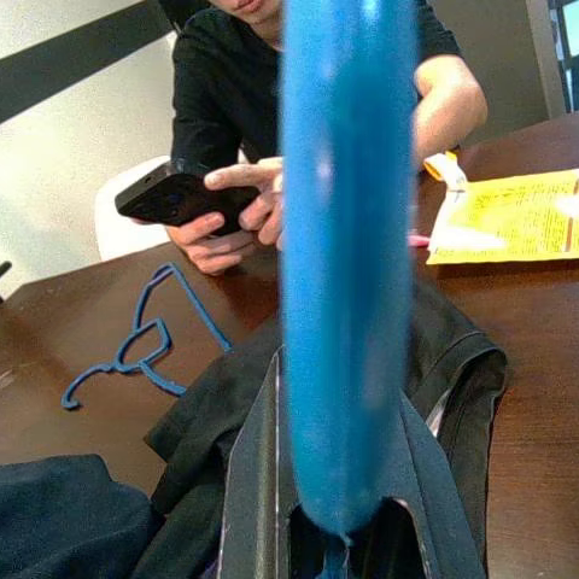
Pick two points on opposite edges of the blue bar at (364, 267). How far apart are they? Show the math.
Physical size ≈ 1.4 cm
Opposite edges: (282, 266), (410, 268)
Apparent size = √((410 - 282)² + (268 - 266)²) = 128 px
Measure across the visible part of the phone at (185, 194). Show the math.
Physical size ≈ 10.5 cm
Opposite edges: (132, 184), (246, 206)
Apparent size = √((246 - 132)² + (206 - 184)²) = 116 px
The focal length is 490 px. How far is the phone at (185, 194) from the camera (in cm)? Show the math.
Depth = focal length · physical size / apparent size = 490 · 10.5 / 116 = 44.4 cm
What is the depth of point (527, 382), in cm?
27.7
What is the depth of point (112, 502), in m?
0.294
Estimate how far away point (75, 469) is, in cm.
30.7
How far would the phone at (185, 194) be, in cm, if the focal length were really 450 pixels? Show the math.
Depth = focal length · physical size / apparent size = 450 · 10.5 / 116 = 40.7 cm
